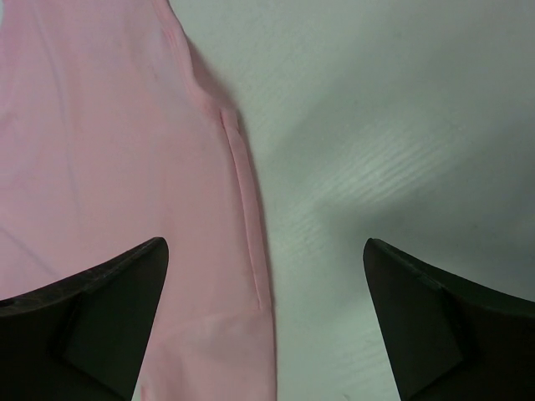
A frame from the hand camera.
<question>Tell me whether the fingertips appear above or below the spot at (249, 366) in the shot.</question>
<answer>The fingertips appear above the spot at (249, 366) in the shot.</answer>
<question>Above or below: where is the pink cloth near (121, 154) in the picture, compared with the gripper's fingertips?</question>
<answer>In the picture, the pink cloth near (121, 154) is above the gripper's fingertips.</answer>
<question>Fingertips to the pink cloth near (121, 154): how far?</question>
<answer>21.3 cm from the fingertips.</answer>
